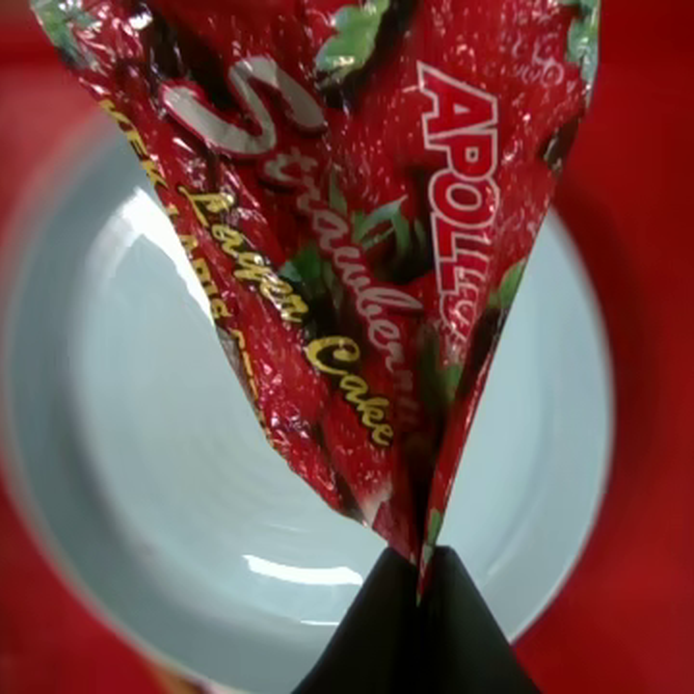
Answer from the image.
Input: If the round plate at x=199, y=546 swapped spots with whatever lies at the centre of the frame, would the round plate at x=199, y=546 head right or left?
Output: right
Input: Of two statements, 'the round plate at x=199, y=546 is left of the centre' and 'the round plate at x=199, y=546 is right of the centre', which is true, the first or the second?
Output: the first
